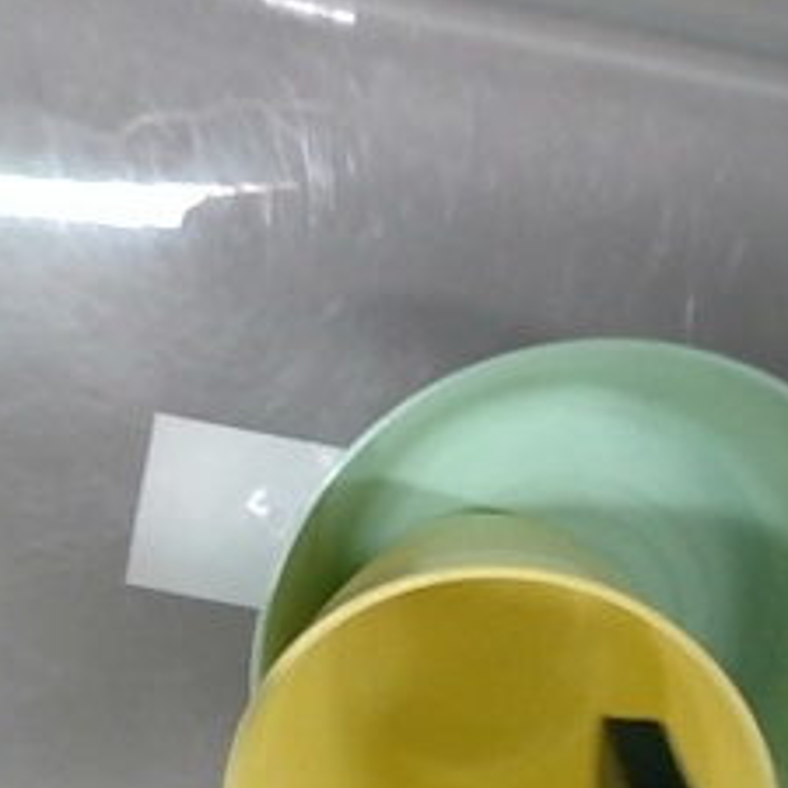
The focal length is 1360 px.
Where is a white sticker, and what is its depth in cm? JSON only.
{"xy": [229, 495], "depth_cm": 27.4}
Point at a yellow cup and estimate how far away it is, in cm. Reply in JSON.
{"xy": [415, 747], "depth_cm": 26.6}
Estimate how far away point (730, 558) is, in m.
0.272
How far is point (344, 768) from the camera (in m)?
0.247
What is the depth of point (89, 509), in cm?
27.4
